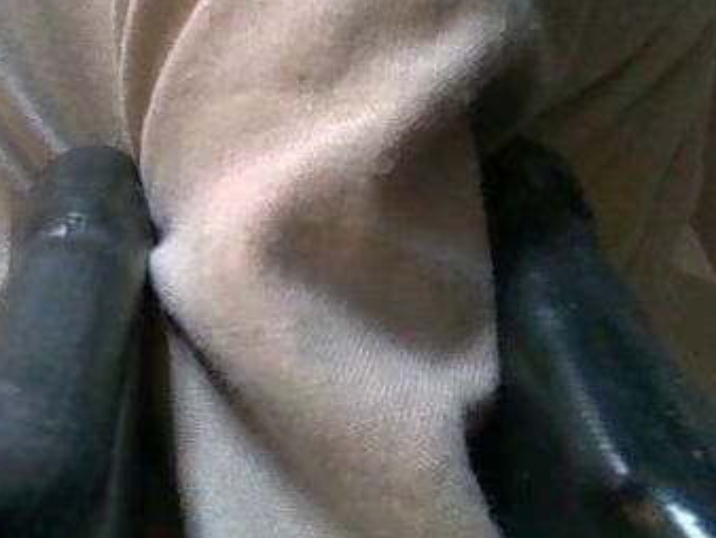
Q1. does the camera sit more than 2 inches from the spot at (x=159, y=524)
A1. Yep.

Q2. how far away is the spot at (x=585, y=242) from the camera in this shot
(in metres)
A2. 0.069 metres.

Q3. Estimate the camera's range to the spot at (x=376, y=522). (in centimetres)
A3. The depth is 6.3 centimetres.

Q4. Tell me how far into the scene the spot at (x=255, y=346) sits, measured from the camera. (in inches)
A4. 2.5 inches, roughly.

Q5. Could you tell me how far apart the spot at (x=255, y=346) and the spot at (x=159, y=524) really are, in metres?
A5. About 0.016 metres apart.

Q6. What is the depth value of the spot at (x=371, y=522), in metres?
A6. Somewhere near 0.063 metres.

